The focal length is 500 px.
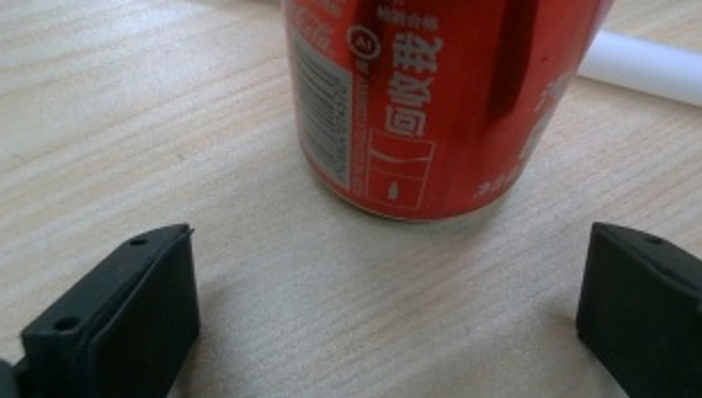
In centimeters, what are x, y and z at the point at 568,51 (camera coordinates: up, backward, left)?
(2.2, -7.6, -3.3)

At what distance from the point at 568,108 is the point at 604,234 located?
0.060m

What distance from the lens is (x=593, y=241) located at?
86 millimetres

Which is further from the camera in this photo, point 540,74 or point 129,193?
point 129,193

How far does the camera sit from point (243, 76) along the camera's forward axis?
0.451 ft

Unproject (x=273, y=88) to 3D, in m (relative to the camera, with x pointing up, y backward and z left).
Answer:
(0.030, -0.135, 0.021)

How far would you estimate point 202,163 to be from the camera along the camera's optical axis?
0.402 feet

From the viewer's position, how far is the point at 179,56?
0.141 m

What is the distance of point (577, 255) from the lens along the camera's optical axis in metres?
0.111

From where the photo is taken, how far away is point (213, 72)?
138 millimetres

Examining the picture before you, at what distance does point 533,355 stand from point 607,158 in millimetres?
56

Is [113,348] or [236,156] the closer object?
[113,348]

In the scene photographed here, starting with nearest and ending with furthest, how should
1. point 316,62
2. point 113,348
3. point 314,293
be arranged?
1. point 113,348
2. point 316,62
3. point 314,293

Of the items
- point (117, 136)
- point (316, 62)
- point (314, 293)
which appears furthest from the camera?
point (117, 136)

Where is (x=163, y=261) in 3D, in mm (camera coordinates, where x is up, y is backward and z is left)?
(-10, -76, 29)

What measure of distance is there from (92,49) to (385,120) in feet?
0.336

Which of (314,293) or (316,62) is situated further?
(314,293)

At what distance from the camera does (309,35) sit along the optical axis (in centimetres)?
7.9

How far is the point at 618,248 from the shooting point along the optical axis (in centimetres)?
7.9

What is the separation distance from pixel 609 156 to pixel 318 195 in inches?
2.90

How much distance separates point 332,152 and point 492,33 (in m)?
0.042

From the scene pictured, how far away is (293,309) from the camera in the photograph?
103mm
